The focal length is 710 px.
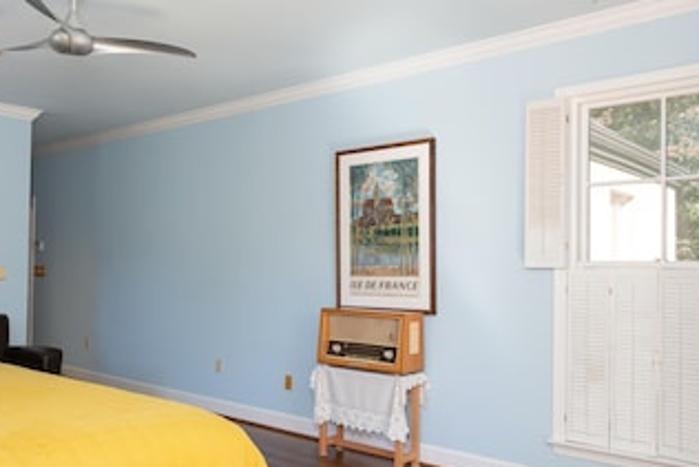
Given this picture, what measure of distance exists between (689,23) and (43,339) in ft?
21.6

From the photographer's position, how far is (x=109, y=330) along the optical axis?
658cm

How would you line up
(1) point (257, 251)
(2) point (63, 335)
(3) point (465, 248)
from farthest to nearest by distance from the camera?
(2) point (63, 335) → (1) point (257, 251) → (3) point (465, 248)

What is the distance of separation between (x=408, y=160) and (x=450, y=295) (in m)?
0.90

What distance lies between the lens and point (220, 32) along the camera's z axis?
13.0ft

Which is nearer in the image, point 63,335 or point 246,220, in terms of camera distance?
point 246,220

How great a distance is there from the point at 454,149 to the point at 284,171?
1.43 m

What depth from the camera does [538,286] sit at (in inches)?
159

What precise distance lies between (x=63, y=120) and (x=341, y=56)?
9.82ft

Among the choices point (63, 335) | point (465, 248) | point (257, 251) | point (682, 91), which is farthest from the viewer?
point (63, 335)

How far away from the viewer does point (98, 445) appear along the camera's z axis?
6.07 feet

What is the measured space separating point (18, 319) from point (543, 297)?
161 inches

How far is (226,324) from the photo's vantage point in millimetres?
5616

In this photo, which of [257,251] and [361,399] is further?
[257,251]

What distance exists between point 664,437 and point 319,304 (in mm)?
2321

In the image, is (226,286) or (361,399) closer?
(361,399)

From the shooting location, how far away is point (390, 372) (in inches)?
168

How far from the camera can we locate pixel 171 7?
358 cm

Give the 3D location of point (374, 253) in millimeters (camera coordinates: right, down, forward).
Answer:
(153, 137, 4741)

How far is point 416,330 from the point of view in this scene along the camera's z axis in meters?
4.35

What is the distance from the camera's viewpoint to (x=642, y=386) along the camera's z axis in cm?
366

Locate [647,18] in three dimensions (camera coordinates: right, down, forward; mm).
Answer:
(1468, -1068, 3786)

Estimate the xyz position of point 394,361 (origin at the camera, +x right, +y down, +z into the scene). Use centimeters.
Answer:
(26, 77, 426)
